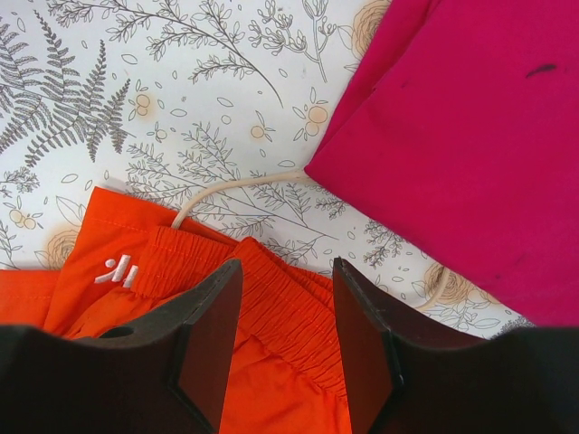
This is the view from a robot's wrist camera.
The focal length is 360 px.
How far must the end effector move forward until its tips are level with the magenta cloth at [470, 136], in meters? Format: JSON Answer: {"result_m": 0.102}
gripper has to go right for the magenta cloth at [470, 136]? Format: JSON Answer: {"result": true}
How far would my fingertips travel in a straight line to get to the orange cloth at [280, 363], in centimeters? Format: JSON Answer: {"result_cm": 12.3}
